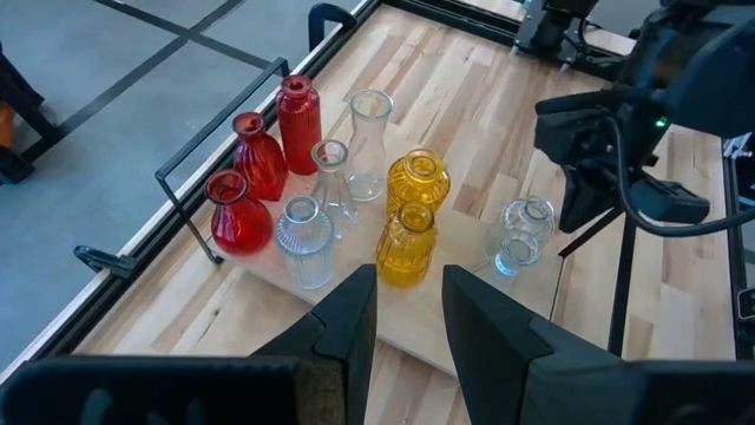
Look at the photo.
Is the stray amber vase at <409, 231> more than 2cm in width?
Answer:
Yes.
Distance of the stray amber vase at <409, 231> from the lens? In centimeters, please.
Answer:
37.0cm.
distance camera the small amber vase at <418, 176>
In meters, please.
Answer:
0.415m.
